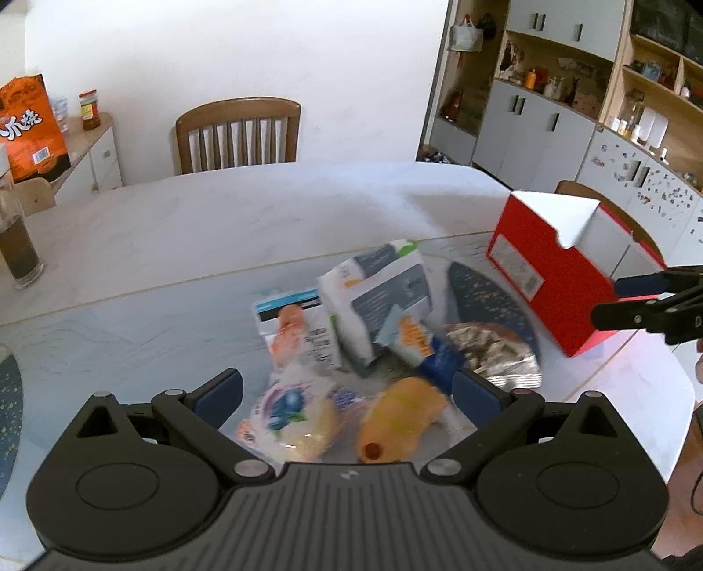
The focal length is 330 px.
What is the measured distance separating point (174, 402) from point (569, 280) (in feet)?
1.301

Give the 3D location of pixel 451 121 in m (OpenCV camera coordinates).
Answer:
(0.971, -1.632, 2.700)

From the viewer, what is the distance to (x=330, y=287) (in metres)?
0.274

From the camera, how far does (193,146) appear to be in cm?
96.1

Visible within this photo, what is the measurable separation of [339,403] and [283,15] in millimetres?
1217

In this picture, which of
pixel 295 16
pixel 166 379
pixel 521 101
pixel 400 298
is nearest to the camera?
pixel 166 379

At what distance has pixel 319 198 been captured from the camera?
1.705 feet

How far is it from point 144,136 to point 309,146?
2.147 feet

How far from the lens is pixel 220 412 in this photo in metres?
0.110

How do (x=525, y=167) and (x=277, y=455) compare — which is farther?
(x=525, y=167)

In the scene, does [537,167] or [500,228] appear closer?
[500,228]

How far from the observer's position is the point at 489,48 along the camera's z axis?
2.140m

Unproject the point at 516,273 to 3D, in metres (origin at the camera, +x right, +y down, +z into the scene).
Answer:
(0.230, -0.027, 0.410)

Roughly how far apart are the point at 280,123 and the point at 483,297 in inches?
40.80

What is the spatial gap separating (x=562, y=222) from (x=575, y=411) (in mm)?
531

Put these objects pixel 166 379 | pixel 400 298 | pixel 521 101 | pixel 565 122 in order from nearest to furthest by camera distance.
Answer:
pixel 166 379
pixel 400 298
pixel 565 122
pixel 521 101

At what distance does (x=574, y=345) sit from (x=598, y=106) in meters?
2.261

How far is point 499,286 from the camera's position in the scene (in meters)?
0.415

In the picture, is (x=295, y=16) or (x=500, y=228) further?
(x=295, y=16)

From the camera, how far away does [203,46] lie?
789mm

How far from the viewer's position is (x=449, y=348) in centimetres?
29.9

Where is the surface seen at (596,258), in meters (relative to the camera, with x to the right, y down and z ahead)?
(0.484, -0.068, 0.504)

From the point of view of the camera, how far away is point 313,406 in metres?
0.212
